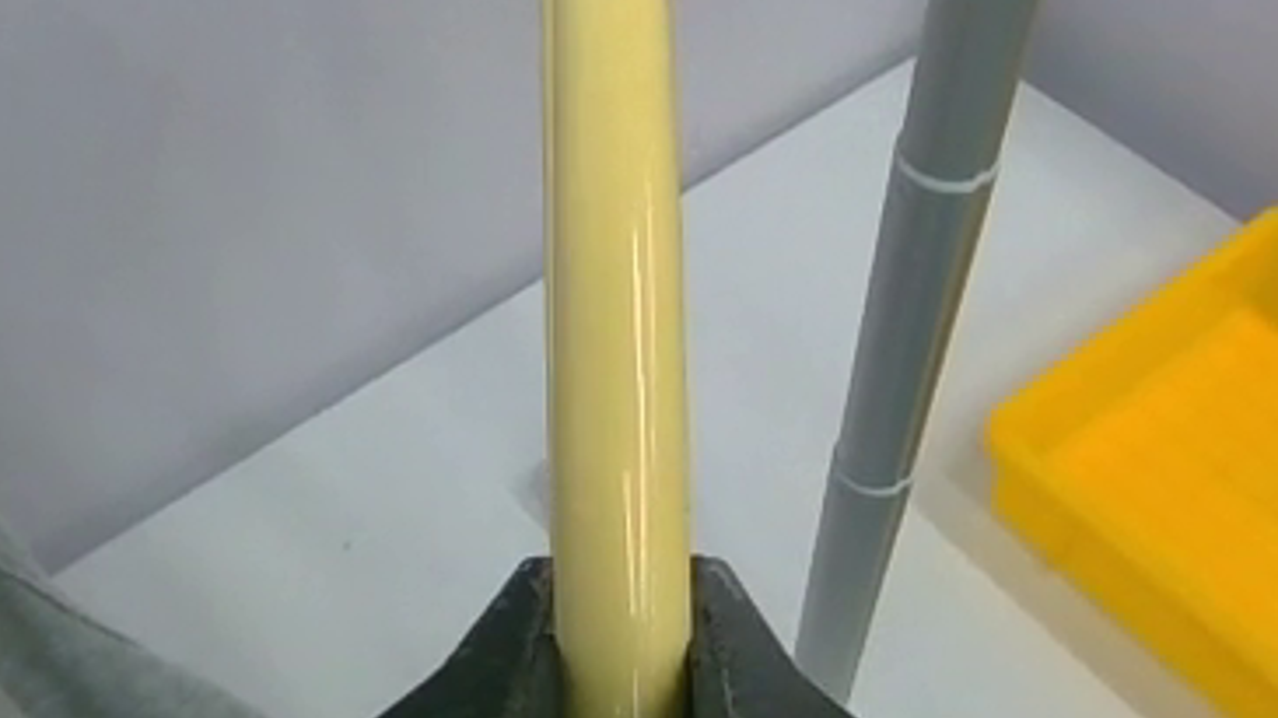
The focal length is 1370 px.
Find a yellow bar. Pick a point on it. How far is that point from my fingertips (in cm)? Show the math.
Where the fingertips would meet: at (625, 595), depth ~ 14.9 cm
Yellow bar: at (610, 85), depth ~ 12.9 cm
Forward = object depth - fingertip depth = 12.9 - 14.9 = -2.0 cm
Right of the fingertips ~ -0.1 cm
Down from the fingertips ~ -5.0 cm
Straight-line distance = sqrt(forward**2 + right**2 + down**2) = sqrt((-2.0)**2 + (-0.1)**2 + (-5.0)**2) = 5.4 cm
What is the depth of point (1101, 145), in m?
0.846
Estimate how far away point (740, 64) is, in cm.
77.7
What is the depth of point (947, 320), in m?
0.319
